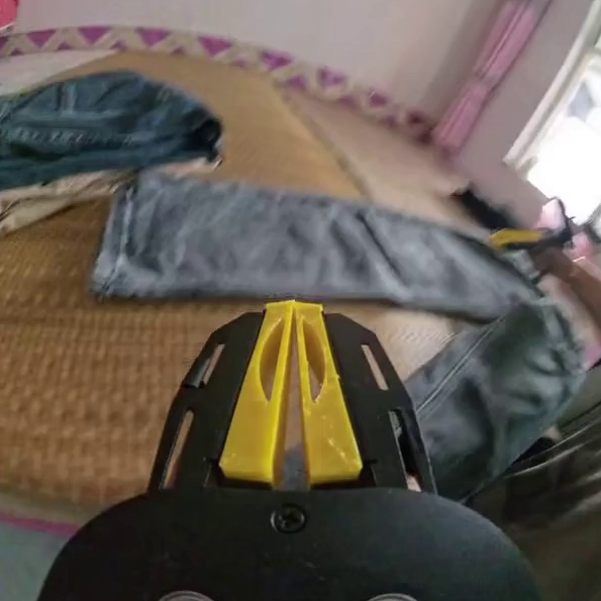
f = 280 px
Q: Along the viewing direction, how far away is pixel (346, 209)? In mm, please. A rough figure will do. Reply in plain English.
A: In camera coordinates, pixel (346, 209) has a depth of 648mm.
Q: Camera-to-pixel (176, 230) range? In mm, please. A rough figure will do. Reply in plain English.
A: From the lens, pixel (176, 230) is about 380mm away.
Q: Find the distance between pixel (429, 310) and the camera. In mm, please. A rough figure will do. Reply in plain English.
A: From the lens, pixel (429, 310) is about 533mm away.
